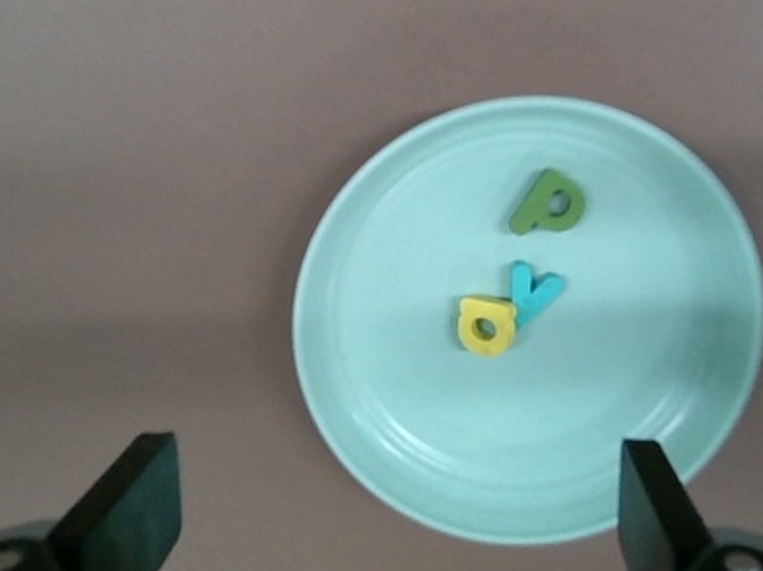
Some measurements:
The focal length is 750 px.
the green plate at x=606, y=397 distance (gripper tips): 20.4 centimetres.
